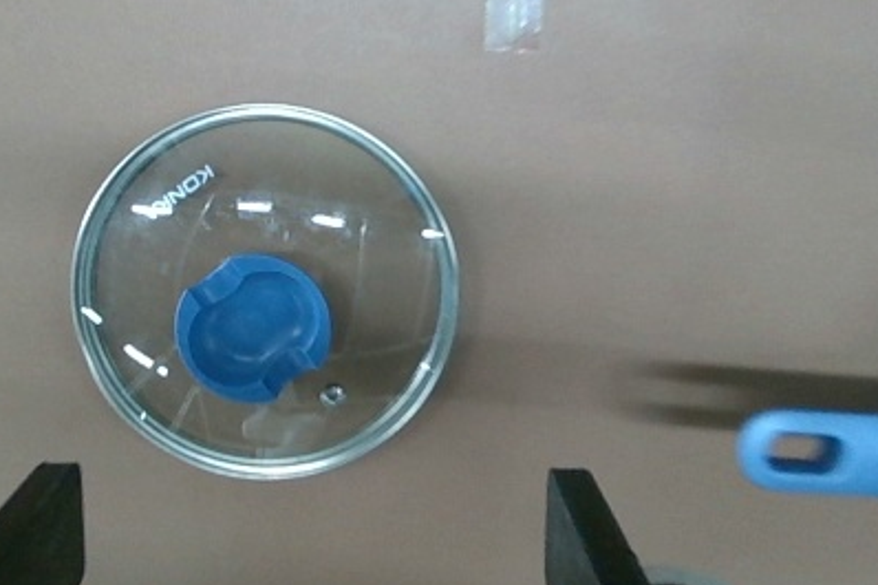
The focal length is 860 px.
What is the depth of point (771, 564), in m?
0.402
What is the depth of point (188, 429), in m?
0.391
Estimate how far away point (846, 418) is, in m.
0.293
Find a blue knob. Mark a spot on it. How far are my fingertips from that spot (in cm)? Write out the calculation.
Where the fingertips would meet: at (317, 489), depth ≈ 16.4 cm
Blue knob: at (254, 323), depth ≈ 33.6 cm
Forward = object depth − fingertip depth = 33.6 − 16.4 = 17.2 cm
Right of the fingertips ≈ -3.5 cm
Down from the fingertips ≈ -0.1 cm
Total distance = √(forward² + right² + down²) = √(17.2² + (-3.5)² + (-0.1)²) = 17.6 cm
